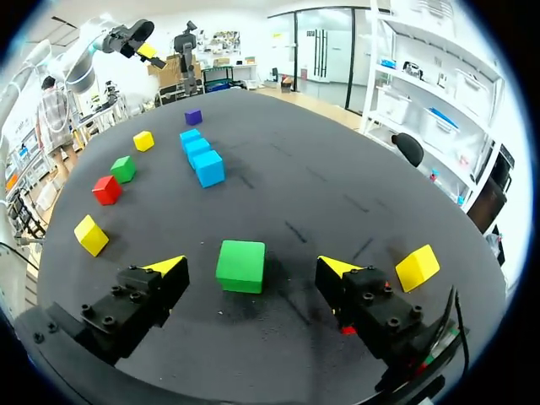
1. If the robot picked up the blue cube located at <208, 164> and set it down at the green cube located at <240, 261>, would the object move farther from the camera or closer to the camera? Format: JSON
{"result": "closer"}
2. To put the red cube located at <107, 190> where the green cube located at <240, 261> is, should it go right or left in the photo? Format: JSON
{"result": "right"}
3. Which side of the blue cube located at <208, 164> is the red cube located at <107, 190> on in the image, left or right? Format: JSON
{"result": "left"}
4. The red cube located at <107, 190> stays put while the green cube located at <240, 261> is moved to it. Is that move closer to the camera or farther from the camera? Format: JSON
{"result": "farther"}
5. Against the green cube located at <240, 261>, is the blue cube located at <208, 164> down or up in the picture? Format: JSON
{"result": "up"}
